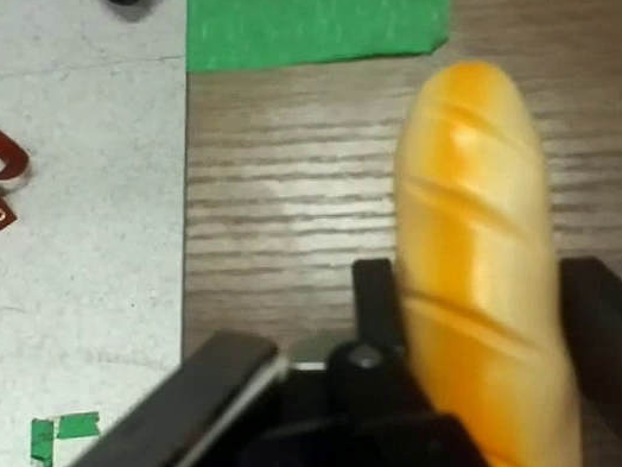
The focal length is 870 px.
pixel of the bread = x=471, y=234
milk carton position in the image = No milk carton visible
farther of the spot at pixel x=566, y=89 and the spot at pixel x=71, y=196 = The spot at pixel x=71, y=196
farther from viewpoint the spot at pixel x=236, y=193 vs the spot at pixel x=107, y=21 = The spot at pixel x=107, y=21
